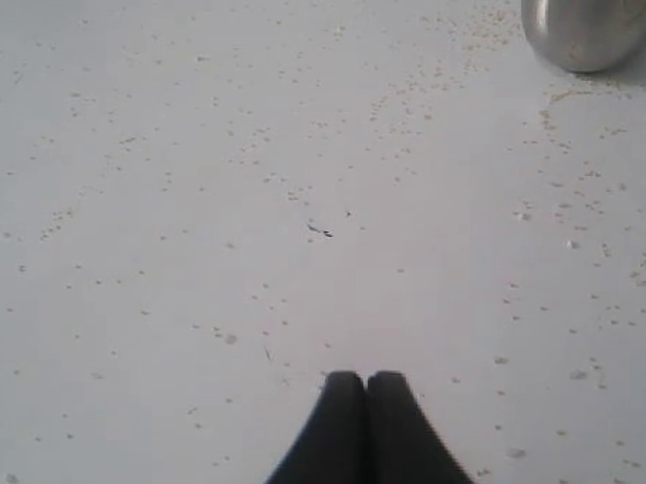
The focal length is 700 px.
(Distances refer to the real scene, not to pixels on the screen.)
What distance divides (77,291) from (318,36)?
227mm

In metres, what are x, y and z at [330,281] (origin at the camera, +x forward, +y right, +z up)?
(0.310, 0.003, -0.018)

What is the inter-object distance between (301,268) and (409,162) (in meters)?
0.085

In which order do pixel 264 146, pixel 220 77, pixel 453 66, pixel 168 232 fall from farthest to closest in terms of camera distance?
pixel 220 77 > pixel 453 66 > pixel 264 146 > pixel 168 232

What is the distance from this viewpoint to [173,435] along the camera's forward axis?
0.881ft

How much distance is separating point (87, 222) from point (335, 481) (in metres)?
0.306

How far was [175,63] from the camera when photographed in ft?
1.485

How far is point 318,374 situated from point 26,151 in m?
0.237

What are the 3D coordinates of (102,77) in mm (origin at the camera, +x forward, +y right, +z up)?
(453, -139, 105)

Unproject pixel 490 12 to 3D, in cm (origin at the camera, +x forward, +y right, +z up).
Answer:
(43.8, 10.6, 14.5)

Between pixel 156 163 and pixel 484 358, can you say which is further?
pixel 156 163

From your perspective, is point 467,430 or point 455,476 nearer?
point 455,476

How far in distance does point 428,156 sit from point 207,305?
13.5 cm

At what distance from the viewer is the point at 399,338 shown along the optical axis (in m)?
0.283

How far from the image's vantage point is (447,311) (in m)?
0.289

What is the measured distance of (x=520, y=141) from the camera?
354mm

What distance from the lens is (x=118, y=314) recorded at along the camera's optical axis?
31.5cm

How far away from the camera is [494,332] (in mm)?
278

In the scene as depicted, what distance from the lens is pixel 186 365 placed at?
29.0 cm

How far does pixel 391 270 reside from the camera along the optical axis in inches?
12.16

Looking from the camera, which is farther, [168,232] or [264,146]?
[264,146]

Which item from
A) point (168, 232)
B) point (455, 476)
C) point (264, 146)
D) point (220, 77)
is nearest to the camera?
point (455, 476)

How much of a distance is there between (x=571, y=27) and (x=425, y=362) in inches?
7.91
